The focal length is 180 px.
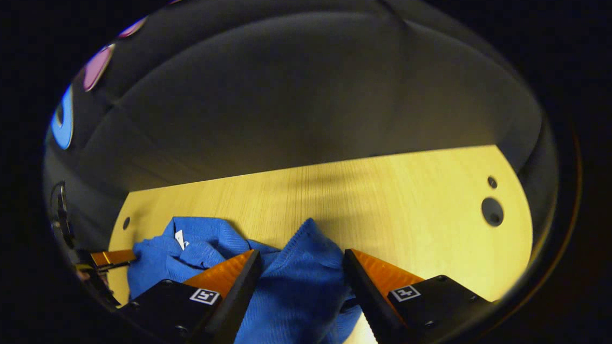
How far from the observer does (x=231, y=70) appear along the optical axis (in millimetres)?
125

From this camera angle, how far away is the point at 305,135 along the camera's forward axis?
215 mm

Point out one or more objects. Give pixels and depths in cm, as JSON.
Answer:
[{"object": "garment", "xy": [296, 302], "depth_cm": 11.6}, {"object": "label", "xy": [179, 239], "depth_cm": 21.2}, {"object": "table", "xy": [409, 215], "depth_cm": 17.9}]

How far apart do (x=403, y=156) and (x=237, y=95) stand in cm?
25.2

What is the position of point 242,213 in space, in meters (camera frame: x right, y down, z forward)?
(-0.094, 0.068, 0.236)

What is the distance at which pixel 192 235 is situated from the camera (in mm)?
210

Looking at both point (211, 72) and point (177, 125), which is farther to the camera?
point (177, 125)

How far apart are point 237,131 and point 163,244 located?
0.870ft

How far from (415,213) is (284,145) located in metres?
0.20

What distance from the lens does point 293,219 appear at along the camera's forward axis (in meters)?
0.21

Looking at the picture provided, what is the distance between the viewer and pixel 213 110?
0.17 meters

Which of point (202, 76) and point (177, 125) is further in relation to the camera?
point (177, 125)

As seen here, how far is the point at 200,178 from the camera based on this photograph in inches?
11.89

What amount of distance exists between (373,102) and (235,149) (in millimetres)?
194

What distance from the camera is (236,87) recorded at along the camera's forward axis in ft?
0.47

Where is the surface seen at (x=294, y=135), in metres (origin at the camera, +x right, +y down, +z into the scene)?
(-0.014, -0.053, 0.215)

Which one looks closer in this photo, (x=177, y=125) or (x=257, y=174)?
(x=177, y=125)

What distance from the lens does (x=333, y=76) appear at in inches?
5.54
